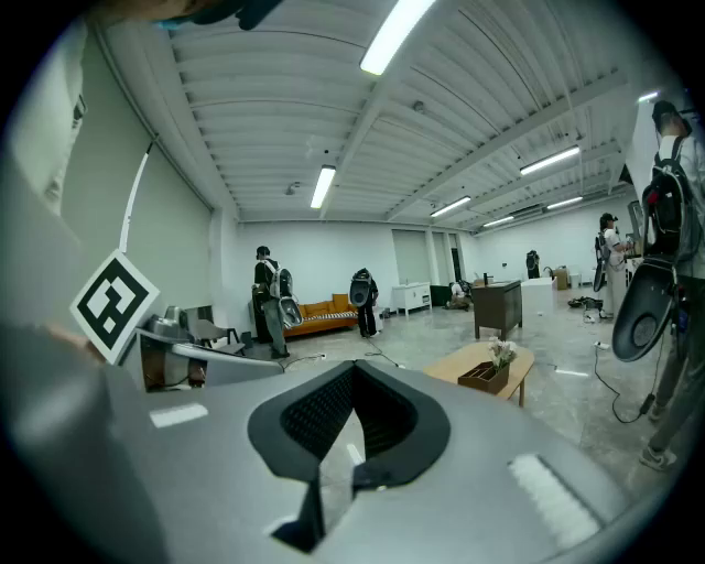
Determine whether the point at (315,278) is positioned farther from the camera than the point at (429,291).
no
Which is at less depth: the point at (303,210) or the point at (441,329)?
the point at (441,329)
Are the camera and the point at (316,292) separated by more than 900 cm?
no
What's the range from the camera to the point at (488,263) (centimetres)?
478 cm
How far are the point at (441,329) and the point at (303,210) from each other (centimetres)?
381 cm
